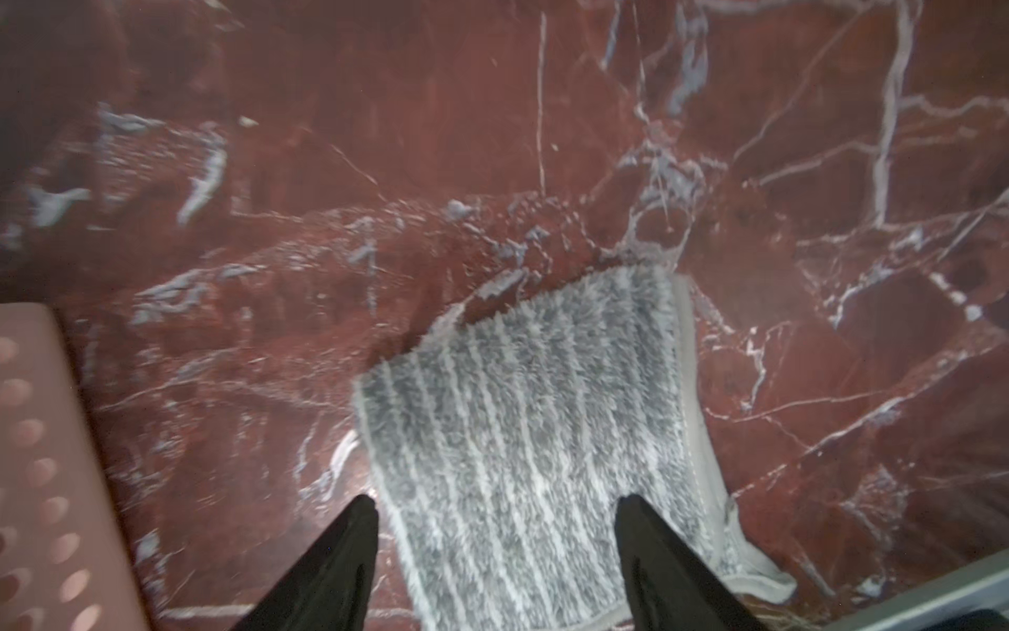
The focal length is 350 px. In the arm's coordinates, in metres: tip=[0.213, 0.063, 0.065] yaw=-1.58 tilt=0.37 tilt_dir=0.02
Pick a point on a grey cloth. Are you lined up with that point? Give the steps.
Grey cloth: pixel (525, 425)
Spot straight below the gripper: (499, 441)
Error right in the picture ≈ 0.010 m
Error up in the picture ≈ 0.005 m
Picture right, in the arm's axes = (cos(yaw), sin(yaw)) = (cos(-1.58), sin(-1.58)) = (-0.009, -1.000)
Picture up, in the arm's axes = (-sin(yaw), cos(yaw)) = (1.000, -0.009)
Move = error right × picture right + error up × picture up = 0.010 × (-0.009, -1.000) + 0.005 × (1.000, -0.009) = (0.005, -0.010) m
Target = tip + move = (0.213, 0.063) + (0.005, -0.010) = (0.218, 0.053) m
Distance to move = √(0.005² + (-0.010)²) = 0.011 m
Lined up (within 0.02 m)? 0.011 < 0.02, so yes
